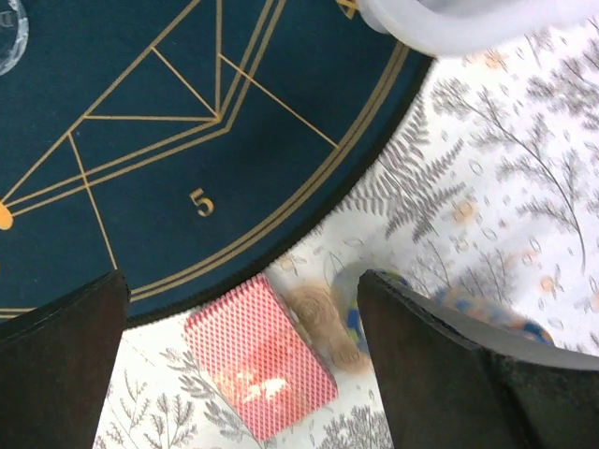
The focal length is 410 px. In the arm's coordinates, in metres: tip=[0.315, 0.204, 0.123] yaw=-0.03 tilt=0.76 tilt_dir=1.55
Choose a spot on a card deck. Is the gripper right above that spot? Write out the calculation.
Card deck: at (259, 360)
Where the gripper would land: (245, 237)
Gap right in the picture ≈ 0.009 m
Gap up in the picture ≈ -0.077 m
Picture right, in the arm's axes = (cos(yaw), sin(yaw)) = (cos(-0.03), sin(-0.03)) = (1.000, -0.030)
Picture up, in the arm's axes = (-sin(yaw), cos(yaw)) = (0.030, 1.000)
Move = gap right × picture right + gap up × picture up = 0.009 × (1.000, -0.030) + (-0.077) × (0.030, 1.000) = (0.007, -0.077) m
Target = tip + move = (0.315, 0.204) + (0.007, -0.077) = (0.322, 0.127) m
Length of the move = √(0.007² + (-0.077)²) = 0.077 m
Lined up (within 0.02 m)? 0.077 ≥ 0.02, so no
